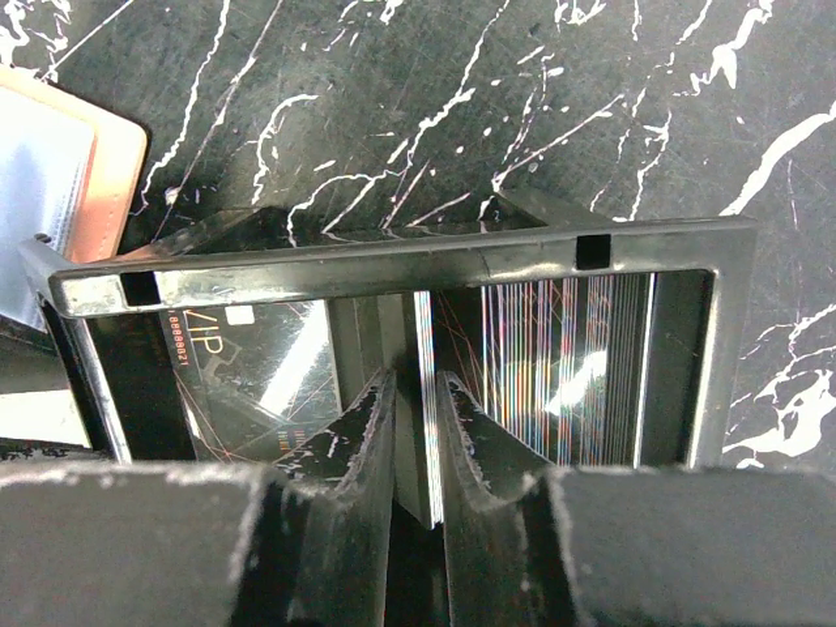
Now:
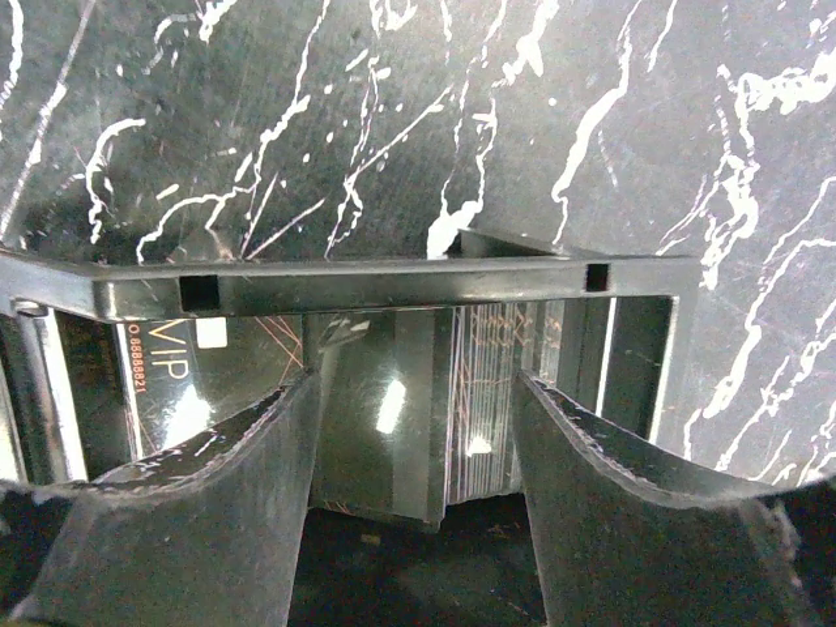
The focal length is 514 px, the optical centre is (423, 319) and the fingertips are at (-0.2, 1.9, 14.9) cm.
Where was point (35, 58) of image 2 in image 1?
[236, 30]
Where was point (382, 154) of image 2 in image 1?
[536, 156]
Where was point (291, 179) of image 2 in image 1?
[441, 169]
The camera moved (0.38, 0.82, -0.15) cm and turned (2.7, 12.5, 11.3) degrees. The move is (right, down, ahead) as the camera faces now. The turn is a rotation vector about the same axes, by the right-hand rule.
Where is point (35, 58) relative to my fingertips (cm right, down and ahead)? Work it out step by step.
Same point in image 1: (236, 30)
Lens distortion: small
Without the rotation = (236, 30) rotated by (-2.7, -12.5, -11.3) degrees = (44, 85)
Parallax in y = 85 - 58 = 27 px
Pixels from centre = 85 - 319 = -234 px
Depth = (focal length * move down - pixels from centre * move ahead) / parallax = (514 * 0.82 - (-234) * (-0.15)) / 27 = (421.48 - 35.1) / 27 = 386.38 / 27 = 14.3 cm
Right of the camera: about -10.9 cm
Down from the camera: about -7.4 cm
Offset = (right, down, depth) - fingertips = (-10.9, -7.4, 14.3) - (-0.2, 1.9, 14.9) = (-10.7, -9.3, -0.6) cm
Is that point where the fingertips would close? no
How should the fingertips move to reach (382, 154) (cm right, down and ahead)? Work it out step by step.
Same point in image 1: (536, 156)
Lens distortion: small
Without the rotation = (536, 156) rotated by (-2.7, -12.5, -11.3) degrees = (392, 177)
Parallax in y = 177 - 154 = 23 px
Pixels from centre = 177 - 319 = -142 px
Depth = (focal length * move down - pixels from centre * move ahead) / parallax = (514 * 0.82 - (-142) * (-0.15)) / 23 = (421.48 - 21.3) / 23 = 400.18 / 23 = 17.4 cm
Right of the camera = (x - centre x) * depth / focal length = (382 - 423) * 17.4 / 514 = -1.4 cm
Down from the camera = (y - centre y) * depth / focal length = (154 - 319) * 17.4 / 514 = -5.6 cm
Offset = (right, down, depth) - fingertips = (-1.4, -5.6, 17.4) - (-0.2, 1.9, 14.9) = (-1.2, -7.5, 2.5) cm
Is that point where the fingertips would close? no
